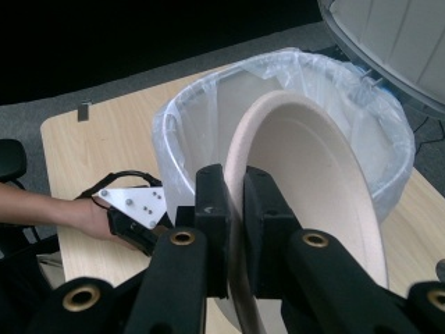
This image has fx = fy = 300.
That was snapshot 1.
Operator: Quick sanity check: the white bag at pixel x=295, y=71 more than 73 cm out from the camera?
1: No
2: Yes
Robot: 1: No
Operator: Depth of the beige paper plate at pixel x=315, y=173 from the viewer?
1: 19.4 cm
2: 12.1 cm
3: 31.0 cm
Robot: 1: 19.4 cm
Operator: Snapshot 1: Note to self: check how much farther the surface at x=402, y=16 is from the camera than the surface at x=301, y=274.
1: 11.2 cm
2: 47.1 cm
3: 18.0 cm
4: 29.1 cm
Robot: 3: 18.0 cm
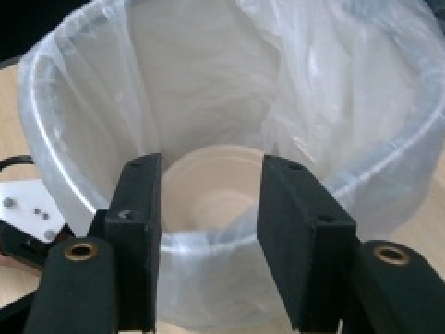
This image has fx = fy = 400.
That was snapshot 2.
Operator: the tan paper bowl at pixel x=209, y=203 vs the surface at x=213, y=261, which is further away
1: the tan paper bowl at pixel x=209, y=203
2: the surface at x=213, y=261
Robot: 1: the tan paper bowl at pixel x=209, y=203
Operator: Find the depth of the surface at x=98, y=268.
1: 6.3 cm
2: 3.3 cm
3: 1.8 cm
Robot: 1: 6.3 cm
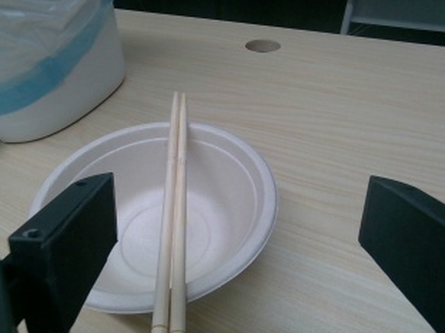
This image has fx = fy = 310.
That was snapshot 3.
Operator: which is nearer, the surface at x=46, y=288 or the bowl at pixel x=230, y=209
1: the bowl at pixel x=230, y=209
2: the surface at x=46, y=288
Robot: 2: the surface at x=46, y=288
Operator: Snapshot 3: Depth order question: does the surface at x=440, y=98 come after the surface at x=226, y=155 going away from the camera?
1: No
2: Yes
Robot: 2: Yes
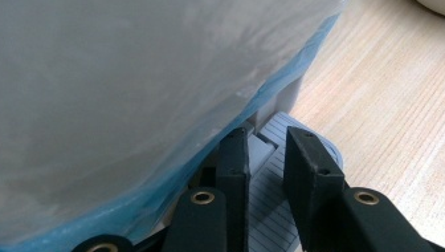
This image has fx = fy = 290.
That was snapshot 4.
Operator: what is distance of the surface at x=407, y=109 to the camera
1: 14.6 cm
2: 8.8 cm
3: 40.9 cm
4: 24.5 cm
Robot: 1: 14.6 cm
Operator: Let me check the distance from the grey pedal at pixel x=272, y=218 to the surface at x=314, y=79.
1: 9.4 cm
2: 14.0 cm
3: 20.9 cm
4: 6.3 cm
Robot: 1: 9.4 cm
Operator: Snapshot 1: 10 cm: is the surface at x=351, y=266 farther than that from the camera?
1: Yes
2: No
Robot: 2: No
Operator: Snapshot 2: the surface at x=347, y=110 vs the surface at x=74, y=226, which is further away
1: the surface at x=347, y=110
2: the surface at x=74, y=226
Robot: 1: the surface at x=347, y=110
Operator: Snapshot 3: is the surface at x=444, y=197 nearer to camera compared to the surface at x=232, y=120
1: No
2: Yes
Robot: 2: Yes
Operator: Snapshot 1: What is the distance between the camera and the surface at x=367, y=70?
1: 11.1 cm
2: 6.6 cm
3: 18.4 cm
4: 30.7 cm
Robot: 4: 30.7 cm
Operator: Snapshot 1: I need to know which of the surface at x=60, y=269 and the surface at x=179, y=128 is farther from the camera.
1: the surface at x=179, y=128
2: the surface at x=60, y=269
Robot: 2: the surface at x=60, y=269
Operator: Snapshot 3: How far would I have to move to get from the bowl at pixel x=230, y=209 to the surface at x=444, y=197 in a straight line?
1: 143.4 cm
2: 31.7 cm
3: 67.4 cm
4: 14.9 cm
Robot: 4: 14.9 cm
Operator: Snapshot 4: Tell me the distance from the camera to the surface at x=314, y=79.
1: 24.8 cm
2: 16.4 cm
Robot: 2: 16.4 cm
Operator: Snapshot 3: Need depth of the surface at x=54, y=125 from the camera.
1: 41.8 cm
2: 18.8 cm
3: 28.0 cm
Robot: 3: 28.0 cm
